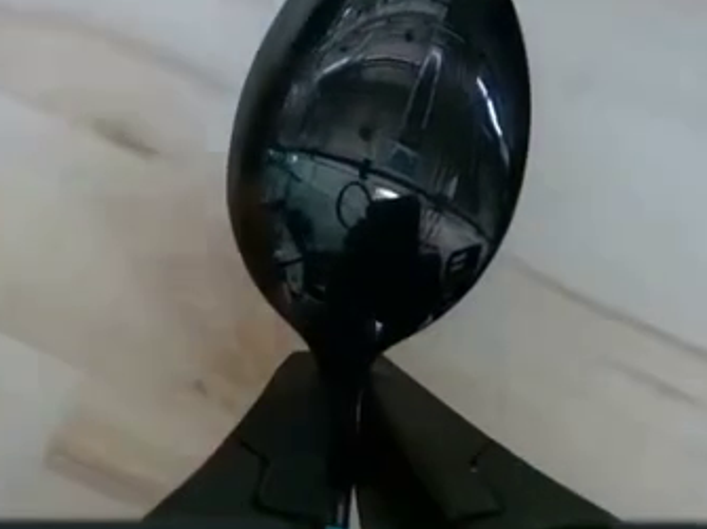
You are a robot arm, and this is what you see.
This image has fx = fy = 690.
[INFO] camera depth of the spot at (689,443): 137 mm
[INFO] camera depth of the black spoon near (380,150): 87 mm
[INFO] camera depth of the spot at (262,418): 80 mm
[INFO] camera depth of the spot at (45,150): 128 mm
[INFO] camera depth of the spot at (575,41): 134 mm
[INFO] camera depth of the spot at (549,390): 135 mm
